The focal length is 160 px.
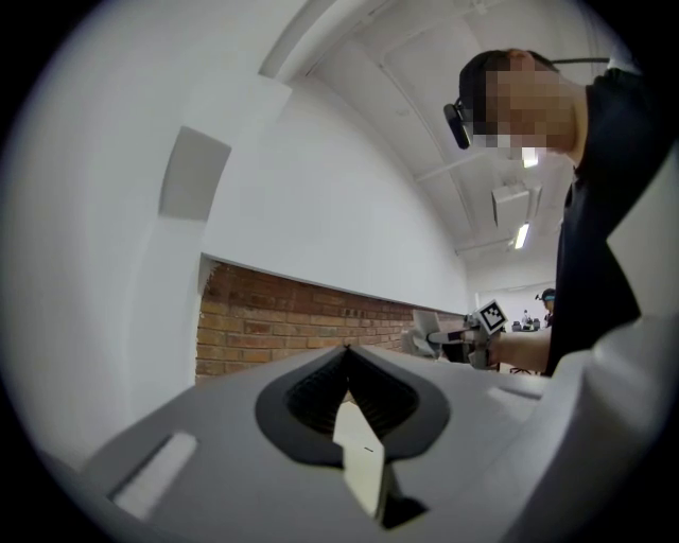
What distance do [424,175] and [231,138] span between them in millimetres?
2062

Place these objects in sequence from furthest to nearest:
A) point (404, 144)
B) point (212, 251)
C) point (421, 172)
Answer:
point (421, 172), point (404, 144), point (212, 251)

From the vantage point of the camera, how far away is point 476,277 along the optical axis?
11.582 feet

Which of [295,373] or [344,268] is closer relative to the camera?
[295,373]

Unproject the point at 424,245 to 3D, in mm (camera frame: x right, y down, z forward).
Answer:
(918, -282, 1592)

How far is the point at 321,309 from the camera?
0.818 meters

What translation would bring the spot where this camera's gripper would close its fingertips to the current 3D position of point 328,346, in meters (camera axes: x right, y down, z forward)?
(-0.067, 0.345, 0.697)

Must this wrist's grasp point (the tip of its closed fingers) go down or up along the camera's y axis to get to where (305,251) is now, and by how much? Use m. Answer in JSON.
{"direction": "up", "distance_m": 0.133}

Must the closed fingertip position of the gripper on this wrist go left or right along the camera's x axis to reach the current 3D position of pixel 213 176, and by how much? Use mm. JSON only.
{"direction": "left", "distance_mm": 318}

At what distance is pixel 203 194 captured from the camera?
1.031 ft

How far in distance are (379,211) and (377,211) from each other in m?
0.028

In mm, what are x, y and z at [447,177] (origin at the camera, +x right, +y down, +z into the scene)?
(1438, -1259, 1724)

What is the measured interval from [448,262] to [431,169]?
56.91 inches

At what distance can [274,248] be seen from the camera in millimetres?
546

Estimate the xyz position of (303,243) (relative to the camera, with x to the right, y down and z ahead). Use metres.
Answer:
(-0.143, -0.114, 0.631)

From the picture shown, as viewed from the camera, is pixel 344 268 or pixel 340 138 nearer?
pixel 344 268

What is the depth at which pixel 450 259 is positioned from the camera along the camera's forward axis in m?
2.444

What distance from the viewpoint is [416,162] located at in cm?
162.4

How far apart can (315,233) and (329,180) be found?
334 mm

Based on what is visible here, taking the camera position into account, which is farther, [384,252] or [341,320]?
[384,252]

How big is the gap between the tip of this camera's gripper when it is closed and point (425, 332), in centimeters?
33.5

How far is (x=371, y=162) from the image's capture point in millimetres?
1118

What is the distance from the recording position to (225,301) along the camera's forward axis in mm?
536

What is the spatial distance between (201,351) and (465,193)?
339.0cm

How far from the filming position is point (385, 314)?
117.8 cm

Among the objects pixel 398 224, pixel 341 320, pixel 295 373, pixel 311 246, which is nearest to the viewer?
pixel 295 373

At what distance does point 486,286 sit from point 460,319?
4.150ft
